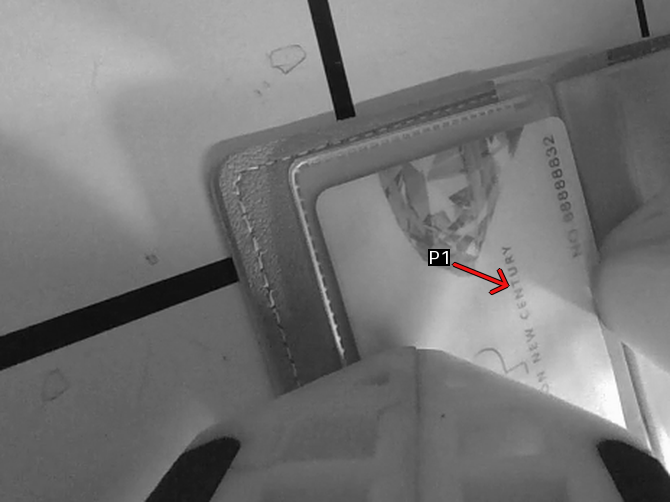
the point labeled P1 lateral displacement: right by 18 mm
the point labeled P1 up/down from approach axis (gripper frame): up by 6 mm
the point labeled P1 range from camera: 106 mm
